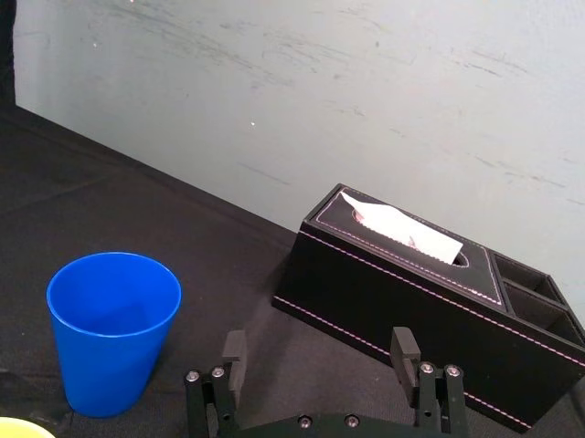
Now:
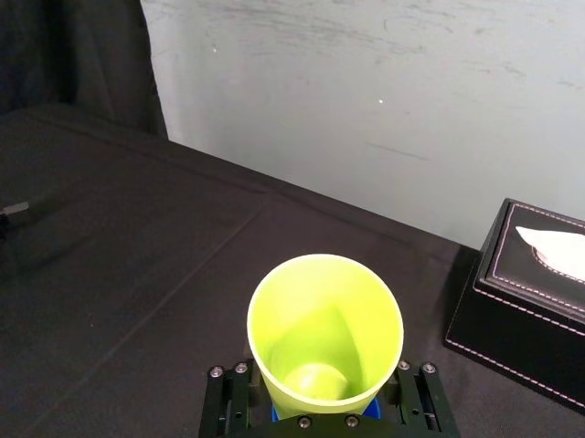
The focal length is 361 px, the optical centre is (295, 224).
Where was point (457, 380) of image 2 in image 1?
[279, 333]
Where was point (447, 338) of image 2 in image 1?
[275, 295]
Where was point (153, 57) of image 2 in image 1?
[16, 32]
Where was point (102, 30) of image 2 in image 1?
out of view
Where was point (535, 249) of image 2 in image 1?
[355, 212]
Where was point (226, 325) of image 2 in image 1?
[27, 264]
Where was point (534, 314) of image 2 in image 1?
[346, 253]
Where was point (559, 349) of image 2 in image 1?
[365, 290]
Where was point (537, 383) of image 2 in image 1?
[349, 335]
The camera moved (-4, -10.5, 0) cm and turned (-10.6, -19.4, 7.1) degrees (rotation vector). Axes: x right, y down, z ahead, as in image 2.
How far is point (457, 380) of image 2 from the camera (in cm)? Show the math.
In image 1: (279, 333)
Lens distortion: small
Corrected for the turn = (279, 333) rotated by (10.6, 19.4, -7.1) degrees = (413, 260)
Shift in y = 260 - 380 = -120 px
Pixels from centre = 260 - 224 = 36 px
Depth = (focal length * move down - pixels from centre * move ahead) / shift = (361 * (-10.5) - 36 * 0) / (-120) = (-3790.5 - 0) / (-120) = -3790.5 / (-120) = 31.6 cm
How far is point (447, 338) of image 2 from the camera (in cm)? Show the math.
In image 1: (275, 295)
Lens distortion: small
Corrected for the turn = (275, 295) rotated by (10.6, 19.4, -7.1) degrees = (404, 223)
Shift in y = 223 - 338 = -115 px
Pixels from centre = 223 - 224 = -1 px
Depth = (focal length * move down - pixels from centre * move ahead) / shift = (361 * (-10.5) - (-1) * 0) / (-115) = (-3790.5 - 0) / (-115) = -3790.5 / (-115) = 33.0 cm
